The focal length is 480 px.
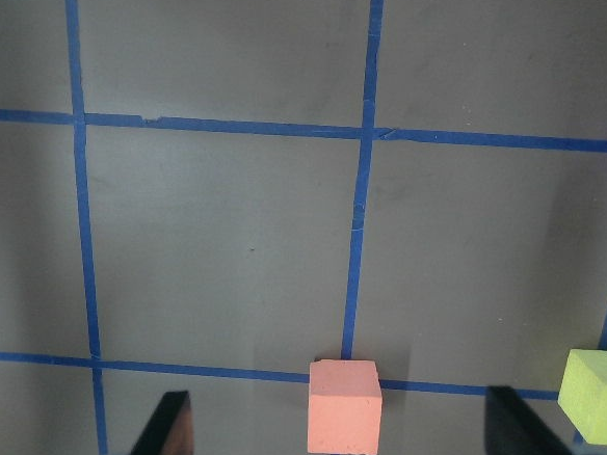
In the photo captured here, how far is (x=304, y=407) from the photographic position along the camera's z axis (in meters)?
0.48

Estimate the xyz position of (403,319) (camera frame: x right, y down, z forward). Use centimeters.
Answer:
(9.3, 8.6, 45.1)

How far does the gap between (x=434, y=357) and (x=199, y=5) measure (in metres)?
0.37

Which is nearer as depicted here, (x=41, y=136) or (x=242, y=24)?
(x=242, y=24)

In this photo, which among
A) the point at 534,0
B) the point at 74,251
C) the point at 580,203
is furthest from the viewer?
the point at 74,251

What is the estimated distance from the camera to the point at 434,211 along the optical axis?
0.42 metres

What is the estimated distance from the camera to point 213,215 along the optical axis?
43.0 cm

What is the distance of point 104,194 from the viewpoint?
42.8 centimetres

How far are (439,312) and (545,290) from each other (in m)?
0.10

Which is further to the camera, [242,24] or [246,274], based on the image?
[246,274]

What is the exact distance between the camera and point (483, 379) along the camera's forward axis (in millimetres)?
465

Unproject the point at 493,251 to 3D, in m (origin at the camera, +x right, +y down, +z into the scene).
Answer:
(0.168, 0.022, 0.429)

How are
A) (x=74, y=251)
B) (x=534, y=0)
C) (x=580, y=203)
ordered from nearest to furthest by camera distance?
(x=534, y=0)
(x=580, y=203)
(x=74, y=251)

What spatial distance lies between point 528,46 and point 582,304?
0.23 meters

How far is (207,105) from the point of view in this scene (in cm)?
40.2

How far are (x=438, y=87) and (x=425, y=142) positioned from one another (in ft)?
0.15

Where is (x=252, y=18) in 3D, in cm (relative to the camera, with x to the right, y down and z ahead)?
(-4.1, -16.6, 38.2)

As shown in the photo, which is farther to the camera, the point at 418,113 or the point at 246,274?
the point at 246,274

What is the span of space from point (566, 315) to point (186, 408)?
411 mm

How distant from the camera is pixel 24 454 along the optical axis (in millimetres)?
514

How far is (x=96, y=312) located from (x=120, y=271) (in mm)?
51

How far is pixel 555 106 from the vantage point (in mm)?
392

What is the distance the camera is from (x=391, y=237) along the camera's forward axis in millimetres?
429
